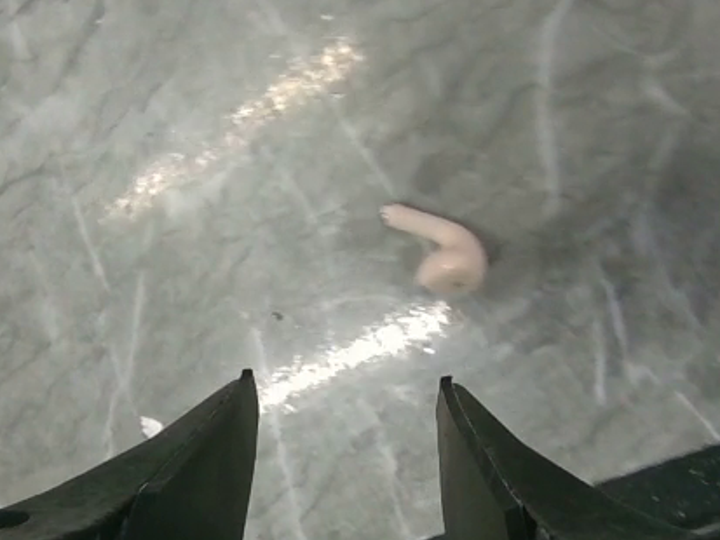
Seen from the camera, pixel column 562, row 32 lies at a depth of 16 cm.
Comparing how far pixel column 241, row 443 and pixel column 6, row 119 are from the camera, the farther is pixel column 6, row 119.
In this image, the depth of pixel column 58, row 70 is roughly 20 cm.
distance from pixel column 196, row 359 to pixel column 241, row 443 is roughly 9 cm
Pixel column 243, row 366 sits 21 cm from the camera.
Pixel column 196, row 359 lies at roughly 22 cm from the camera.
Along the camera's viewing axis, pixel column 265, row 128 is 19 cm out.
distance from pixel column 243, row 366 to pixel column 6, row 119 is roughly 10 cm
